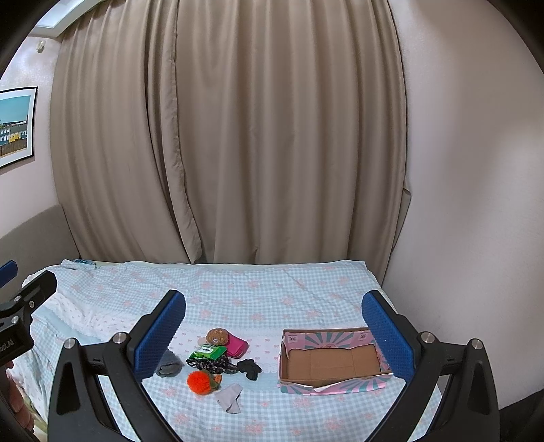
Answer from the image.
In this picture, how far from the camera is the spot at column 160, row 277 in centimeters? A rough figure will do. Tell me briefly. It's roughly 91 centimeters from the lens.
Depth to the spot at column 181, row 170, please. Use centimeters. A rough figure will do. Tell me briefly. 86 centimeters or so.
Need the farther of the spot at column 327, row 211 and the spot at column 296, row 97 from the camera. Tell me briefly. The spot at column 327, row 211 is the farther one.
